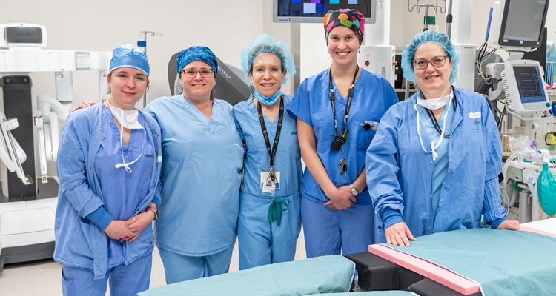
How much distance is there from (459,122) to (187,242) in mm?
1135

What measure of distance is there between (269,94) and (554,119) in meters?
2.14

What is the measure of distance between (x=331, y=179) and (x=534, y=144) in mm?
1650

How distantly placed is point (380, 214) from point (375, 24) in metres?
1.43

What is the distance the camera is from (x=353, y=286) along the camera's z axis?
140cm

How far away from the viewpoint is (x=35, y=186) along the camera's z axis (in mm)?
3637

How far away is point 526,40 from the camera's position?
3035mm

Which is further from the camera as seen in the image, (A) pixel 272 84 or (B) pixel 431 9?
(B) pixel 431 9

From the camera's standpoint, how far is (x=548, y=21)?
494 centimetres

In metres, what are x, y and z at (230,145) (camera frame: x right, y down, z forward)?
(-0.20, -0.01, 2.12)

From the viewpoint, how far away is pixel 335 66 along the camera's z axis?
87.8 inches

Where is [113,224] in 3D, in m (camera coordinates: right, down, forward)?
(-0.58, 0.27, 1.83)

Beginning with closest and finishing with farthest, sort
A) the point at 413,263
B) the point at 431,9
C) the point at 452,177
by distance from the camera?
the point at 413,263 < the point at 452,177 < the point at 431,9

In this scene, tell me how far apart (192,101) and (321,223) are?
0.75m

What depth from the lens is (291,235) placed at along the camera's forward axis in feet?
7.20

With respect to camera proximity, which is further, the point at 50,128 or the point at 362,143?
the point at 50,128

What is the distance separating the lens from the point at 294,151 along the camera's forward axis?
2.22 meters

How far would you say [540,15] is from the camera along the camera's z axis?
3.06m

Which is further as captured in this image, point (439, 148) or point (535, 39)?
point (535, 39)

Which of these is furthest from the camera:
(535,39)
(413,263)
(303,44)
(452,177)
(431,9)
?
(431,9)

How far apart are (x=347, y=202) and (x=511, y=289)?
2.97 feet

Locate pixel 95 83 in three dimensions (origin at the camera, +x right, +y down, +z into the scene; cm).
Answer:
(-171, -61, 487)

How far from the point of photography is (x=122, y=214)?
1891mm
